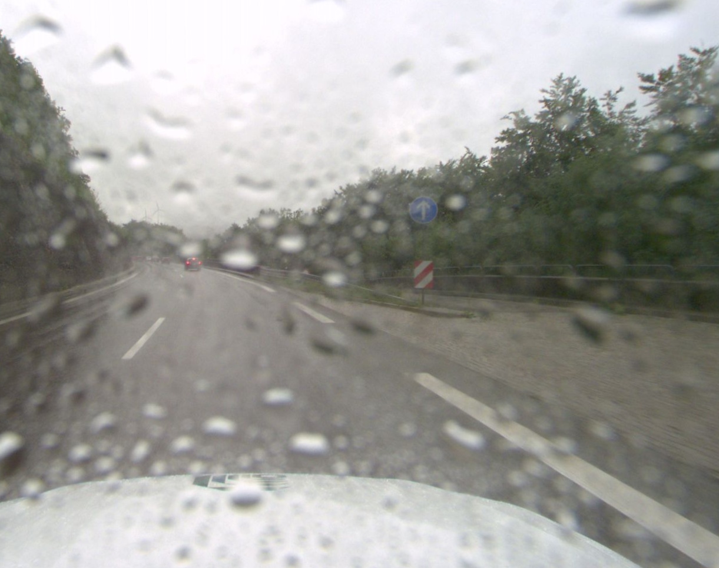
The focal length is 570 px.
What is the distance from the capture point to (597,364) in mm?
8794

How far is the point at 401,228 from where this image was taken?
16698 mm

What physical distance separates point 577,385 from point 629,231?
19010mm

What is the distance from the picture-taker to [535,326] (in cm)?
1311

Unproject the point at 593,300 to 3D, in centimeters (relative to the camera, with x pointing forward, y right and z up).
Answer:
(1975, 684, -43)

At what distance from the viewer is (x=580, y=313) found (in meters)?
17.0

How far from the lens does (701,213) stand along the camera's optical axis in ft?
72.4

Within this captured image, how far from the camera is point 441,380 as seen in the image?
7.22m

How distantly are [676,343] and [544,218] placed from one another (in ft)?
57.2

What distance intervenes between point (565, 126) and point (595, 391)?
38264 millimetres

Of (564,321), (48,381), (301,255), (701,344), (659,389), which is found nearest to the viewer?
(48,381)

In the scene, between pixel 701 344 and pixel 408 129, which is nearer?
pixel 701 344

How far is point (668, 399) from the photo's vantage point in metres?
6.78

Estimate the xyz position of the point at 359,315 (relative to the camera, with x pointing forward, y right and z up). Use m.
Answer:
(16.56, -0.19, -0.85)

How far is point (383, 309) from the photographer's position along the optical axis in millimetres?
16646

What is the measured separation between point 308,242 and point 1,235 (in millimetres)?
52187

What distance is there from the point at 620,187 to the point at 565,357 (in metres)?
18.3

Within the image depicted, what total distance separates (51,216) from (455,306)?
20275 millimetres

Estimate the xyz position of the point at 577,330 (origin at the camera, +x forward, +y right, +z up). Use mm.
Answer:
(12667, 4097, -869)

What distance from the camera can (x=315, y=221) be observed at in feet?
229

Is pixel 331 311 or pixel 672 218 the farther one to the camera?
pixel 672 218

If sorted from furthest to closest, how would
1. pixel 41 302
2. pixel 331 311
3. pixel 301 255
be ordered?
pixel 301 255 → pixel 41 302 → pixel 331 311

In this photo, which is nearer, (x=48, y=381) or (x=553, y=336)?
(x=48, y=381)
